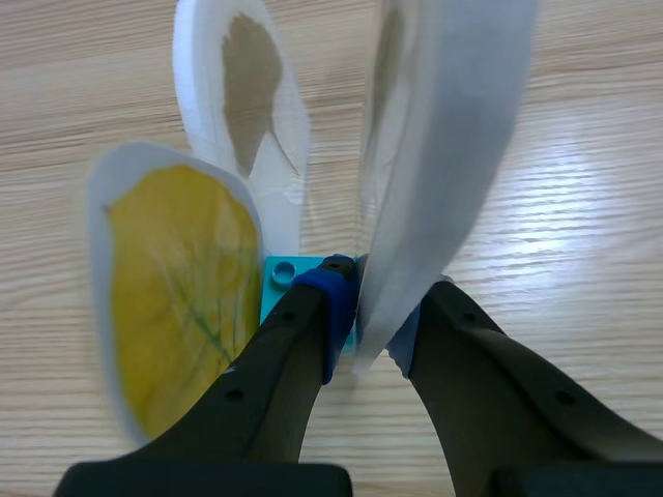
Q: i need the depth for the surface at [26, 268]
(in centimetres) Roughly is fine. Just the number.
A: 21
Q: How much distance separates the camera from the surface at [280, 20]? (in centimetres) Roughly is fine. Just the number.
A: 25
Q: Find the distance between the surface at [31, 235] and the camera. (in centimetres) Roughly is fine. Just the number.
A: 22
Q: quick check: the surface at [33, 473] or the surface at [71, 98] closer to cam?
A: surface at [33, 473]
